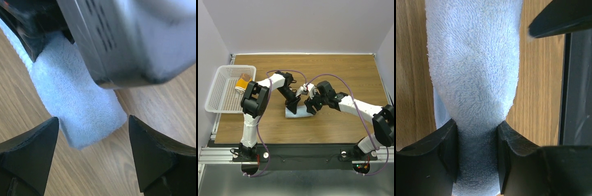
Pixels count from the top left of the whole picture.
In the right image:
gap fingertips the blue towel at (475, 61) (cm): 6.3
